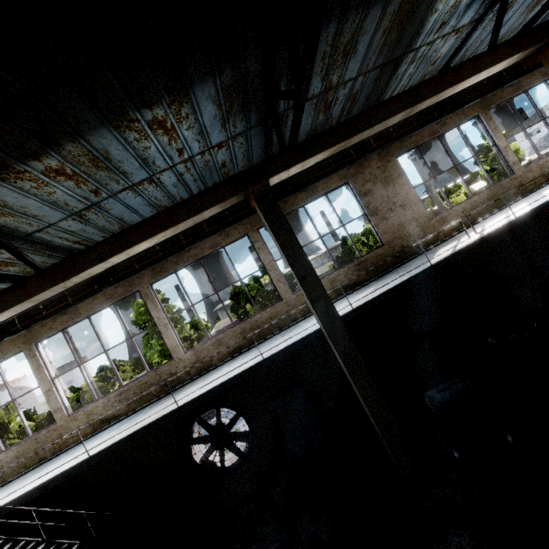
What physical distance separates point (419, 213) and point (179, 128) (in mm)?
8261

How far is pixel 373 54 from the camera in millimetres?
7121

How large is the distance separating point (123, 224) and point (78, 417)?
6324mm

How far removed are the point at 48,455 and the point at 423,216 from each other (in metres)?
14.7

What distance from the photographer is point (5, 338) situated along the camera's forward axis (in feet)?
28.8

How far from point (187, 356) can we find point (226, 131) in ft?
22.6

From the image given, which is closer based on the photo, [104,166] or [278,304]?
[104,166]

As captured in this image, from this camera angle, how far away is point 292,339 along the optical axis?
7.19 meters

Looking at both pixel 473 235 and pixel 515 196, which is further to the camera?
pixel 515 196

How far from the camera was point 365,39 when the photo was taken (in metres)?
6.48

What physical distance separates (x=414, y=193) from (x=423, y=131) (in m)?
2.39

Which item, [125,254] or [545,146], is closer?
[125,254]

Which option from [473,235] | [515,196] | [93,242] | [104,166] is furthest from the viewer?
[515,196]

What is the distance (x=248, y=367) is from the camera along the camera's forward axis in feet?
22.0

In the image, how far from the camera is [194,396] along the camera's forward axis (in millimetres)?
6691

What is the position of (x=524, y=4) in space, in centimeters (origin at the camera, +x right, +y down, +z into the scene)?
(779, -841, 855)

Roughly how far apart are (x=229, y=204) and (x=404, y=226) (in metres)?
6.47

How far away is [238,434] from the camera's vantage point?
352 inches

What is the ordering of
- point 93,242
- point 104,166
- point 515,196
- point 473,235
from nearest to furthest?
point 104,166, point 473,235, point 93,242, point 515,196

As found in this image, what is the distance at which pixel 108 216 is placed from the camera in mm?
7883

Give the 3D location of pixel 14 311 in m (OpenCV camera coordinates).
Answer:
(-5.96, 0.85, 6.28)

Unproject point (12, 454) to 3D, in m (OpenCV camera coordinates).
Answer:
(-8.19, 5.62, 8.58)

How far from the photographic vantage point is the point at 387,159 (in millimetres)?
9969
